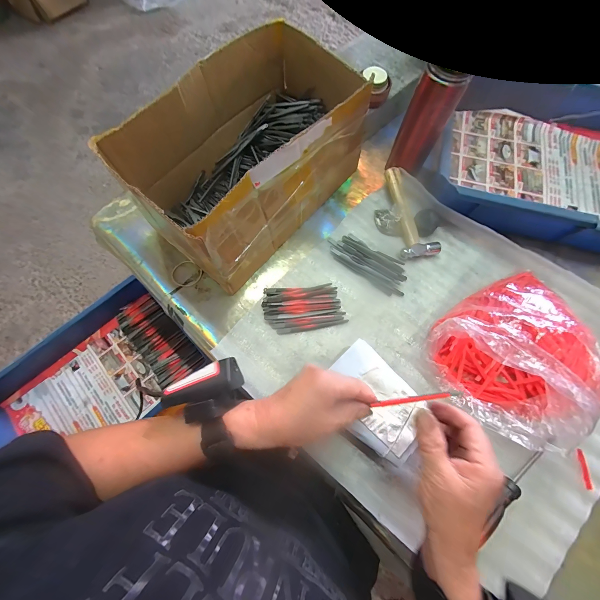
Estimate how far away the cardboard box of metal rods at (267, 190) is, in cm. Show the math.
Opposite edges: (155, 229), (332, 52)
True size parallel to the image plane ~ 36.0 cm
Size in the image = sqrt((332 - 155)**2 + (229 - 52)**2) = 250 px
Focal length ~ 270 px
Distance = focal length * true size / size in the image = 270 * 36.0 / 250 = 38.9 cm
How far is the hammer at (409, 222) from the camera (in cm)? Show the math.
Opposite edges: (397, 167), (415, 259)
True size parallel to the image plane ~ 15.1 cm
Size in the image = sqrt((415 - 397)**2 + (259 - 167)**2) = 94 px
Distance = focal length * true size / size in the image = 270 * 15.1 / 94 = 43.4 cm
